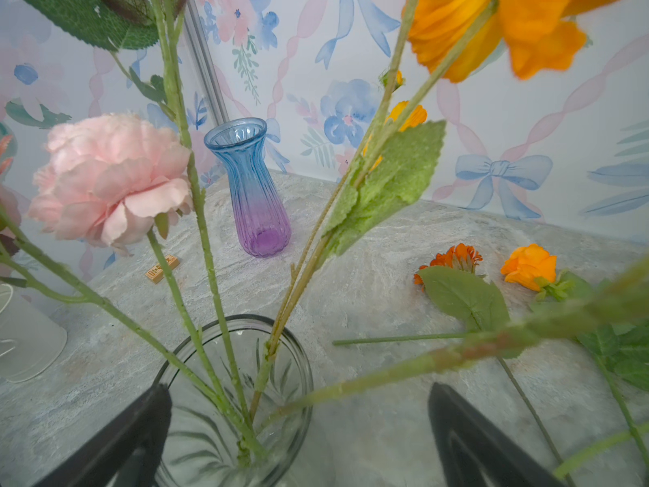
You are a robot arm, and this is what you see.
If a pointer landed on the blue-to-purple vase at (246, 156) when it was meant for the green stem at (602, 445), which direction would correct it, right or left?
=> Right.
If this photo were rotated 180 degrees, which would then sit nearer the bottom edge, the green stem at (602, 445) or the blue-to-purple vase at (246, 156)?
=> The blue-to-purple vase.
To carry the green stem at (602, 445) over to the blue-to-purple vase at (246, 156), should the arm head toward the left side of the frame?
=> Yes.
